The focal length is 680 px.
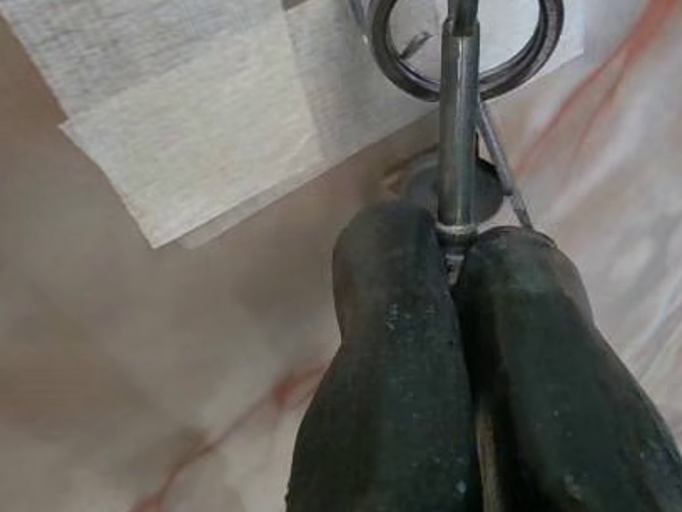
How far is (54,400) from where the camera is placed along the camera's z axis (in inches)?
5.24

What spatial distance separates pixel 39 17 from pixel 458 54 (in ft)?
0.183

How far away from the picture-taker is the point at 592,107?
0.166 meters

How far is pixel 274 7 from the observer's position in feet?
0.332

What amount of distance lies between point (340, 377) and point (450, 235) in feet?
0.143

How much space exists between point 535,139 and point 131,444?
0.115m

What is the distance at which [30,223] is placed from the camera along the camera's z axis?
10.5 centimetres

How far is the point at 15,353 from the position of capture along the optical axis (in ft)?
0.396

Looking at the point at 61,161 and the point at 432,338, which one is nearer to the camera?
the point at 432,338

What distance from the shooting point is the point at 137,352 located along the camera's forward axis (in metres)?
0.136

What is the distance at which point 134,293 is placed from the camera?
125 millimetres

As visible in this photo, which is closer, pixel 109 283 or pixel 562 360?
pixel 562 360

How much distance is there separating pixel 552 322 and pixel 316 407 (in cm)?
2.6

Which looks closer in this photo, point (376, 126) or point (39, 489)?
point (376, 126)

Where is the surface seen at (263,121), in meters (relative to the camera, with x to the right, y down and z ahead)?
(-0.013, -0.022, 0.114)

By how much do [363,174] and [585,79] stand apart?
2.48 inches

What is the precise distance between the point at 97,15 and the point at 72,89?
11 mm

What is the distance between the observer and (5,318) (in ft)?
0.377

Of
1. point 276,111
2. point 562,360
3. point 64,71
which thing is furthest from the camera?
point 276,111

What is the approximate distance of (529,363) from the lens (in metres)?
0.066

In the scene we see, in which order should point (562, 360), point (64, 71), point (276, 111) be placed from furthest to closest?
point (276, 111)
point (64, 71)
point (562, 360)

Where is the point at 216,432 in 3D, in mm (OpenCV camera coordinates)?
(-30, 42, 170)

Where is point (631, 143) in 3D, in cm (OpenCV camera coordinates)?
(8.3, -3.2, 18.9)
